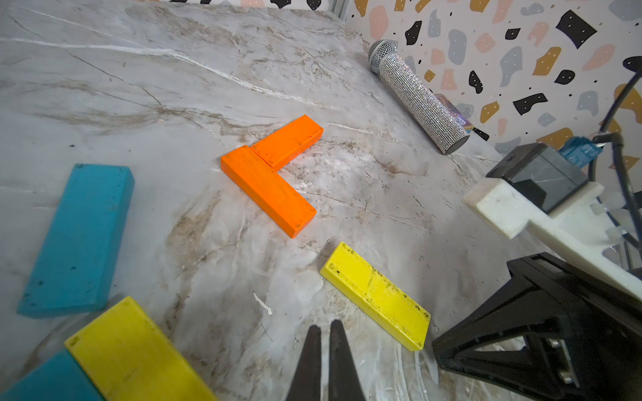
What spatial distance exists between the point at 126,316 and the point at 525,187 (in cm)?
22.5

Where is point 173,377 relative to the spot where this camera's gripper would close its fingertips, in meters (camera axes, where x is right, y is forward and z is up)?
(-0.073, 0.019, -0.030)

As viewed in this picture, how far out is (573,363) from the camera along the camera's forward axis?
0.122m

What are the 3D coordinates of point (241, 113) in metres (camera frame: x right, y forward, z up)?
(-0.083, 0.248, 0.097)

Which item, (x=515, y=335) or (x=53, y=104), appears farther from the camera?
(x=53, y=104)

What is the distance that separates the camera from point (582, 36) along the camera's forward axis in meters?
0.355

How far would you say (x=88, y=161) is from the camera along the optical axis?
0.552 ft

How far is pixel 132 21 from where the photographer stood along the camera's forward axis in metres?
0.268

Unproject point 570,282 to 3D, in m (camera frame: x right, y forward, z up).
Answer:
(0.156, 0.139, -0.043)

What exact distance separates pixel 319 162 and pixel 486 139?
0.450 metres

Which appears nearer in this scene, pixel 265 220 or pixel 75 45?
pixel 265 220

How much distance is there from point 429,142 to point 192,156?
334 millimetres

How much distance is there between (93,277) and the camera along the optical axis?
124 millimetres

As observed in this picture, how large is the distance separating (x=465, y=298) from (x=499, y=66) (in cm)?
44.9

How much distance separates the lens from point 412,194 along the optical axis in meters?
0.272

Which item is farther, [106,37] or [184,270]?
[106,37]

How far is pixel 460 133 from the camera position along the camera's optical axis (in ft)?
1.056

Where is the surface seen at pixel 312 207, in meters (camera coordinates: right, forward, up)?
(-0.005, 0.194, 0.001)

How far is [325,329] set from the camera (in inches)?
6.33

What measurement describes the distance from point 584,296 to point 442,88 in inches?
19.62

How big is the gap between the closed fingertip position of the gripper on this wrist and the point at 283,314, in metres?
0.069

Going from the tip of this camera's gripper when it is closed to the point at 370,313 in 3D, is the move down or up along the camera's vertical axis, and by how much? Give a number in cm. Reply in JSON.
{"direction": "down", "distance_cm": 2.4}

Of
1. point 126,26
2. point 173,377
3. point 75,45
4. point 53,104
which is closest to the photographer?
point 173,377

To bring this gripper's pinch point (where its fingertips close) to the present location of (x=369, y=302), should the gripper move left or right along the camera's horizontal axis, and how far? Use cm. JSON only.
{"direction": "right", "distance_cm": 3.8}

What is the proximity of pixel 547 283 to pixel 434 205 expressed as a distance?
14.2cm

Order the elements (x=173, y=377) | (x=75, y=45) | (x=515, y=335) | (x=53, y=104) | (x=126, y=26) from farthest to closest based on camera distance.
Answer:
(x=126, y=26) > (x=75, y=45) > (x=53, y=104) > (x=515, y=335) > (x=173, y=377)

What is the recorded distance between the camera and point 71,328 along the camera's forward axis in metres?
0.122
